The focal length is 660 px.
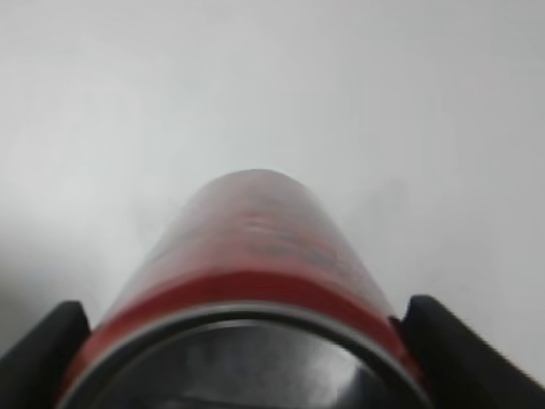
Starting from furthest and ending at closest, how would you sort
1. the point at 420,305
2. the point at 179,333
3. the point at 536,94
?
1. the point at 536,94
2. the point at 420,305
3. the point at 179,333

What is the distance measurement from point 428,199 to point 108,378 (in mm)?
302

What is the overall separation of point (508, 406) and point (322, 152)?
0.929 ft

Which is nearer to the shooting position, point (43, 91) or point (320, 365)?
point (320, 365)

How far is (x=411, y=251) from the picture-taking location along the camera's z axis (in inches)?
14.30

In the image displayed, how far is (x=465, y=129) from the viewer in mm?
369

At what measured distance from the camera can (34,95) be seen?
0.348 metres

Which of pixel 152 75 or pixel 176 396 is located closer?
pixel 176 396

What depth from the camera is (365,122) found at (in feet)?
1.195

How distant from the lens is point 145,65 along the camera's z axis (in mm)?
354

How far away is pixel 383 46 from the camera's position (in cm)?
36.7

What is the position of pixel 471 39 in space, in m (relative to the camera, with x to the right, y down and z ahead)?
(0.110, -0.091, 0.372)

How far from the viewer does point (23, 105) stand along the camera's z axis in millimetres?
347

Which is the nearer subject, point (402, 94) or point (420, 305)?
point (420, 305)

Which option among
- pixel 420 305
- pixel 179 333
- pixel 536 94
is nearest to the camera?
pixel 179 333

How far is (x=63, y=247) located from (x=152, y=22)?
0.130m

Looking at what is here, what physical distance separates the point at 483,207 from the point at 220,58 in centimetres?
16.6

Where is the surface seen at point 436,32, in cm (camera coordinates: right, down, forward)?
(9.1, -9.5, 37.0)

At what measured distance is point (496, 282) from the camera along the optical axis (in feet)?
1.203

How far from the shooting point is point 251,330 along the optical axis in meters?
0.084

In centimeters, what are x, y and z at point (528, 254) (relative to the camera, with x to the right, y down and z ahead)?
(14.1, 2.8, 36.9)

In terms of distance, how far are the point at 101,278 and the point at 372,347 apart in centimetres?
28.2

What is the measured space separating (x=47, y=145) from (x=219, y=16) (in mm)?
115
